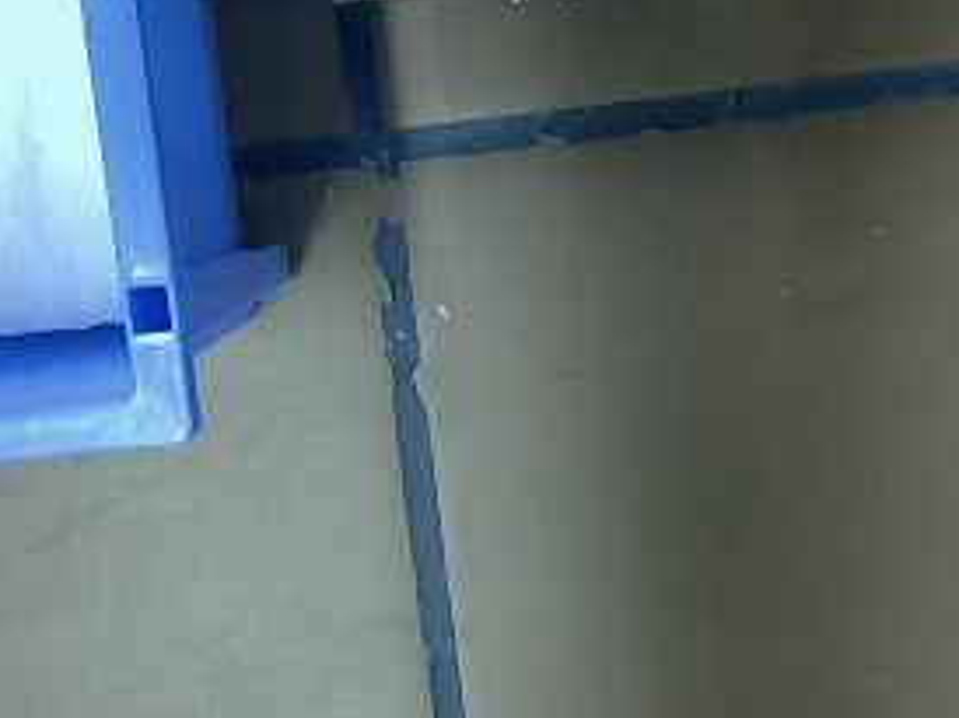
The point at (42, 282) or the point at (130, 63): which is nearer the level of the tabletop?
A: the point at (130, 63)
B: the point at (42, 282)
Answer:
B: the point at (42, 282)
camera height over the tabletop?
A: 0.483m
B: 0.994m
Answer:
A: 0.483m
